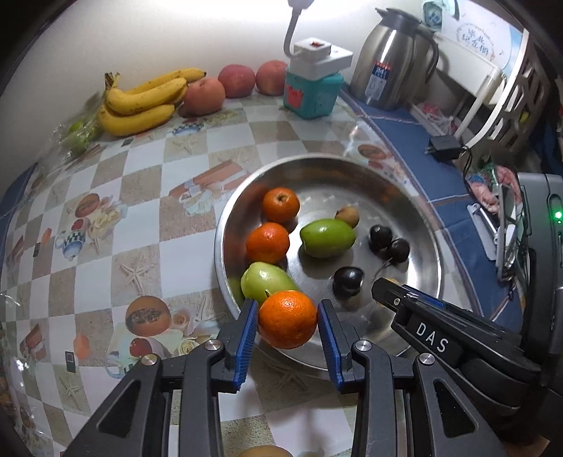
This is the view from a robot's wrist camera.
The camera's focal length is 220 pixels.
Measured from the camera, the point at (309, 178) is 24.2 cm away.
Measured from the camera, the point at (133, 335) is 15.7 cm away.
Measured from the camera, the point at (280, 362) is 14.1 cm away.
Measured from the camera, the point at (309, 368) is 13.9 cm away.
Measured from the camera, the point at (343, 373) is 6.3 cm away.
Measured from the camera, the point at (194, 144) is 26.6 cm away.
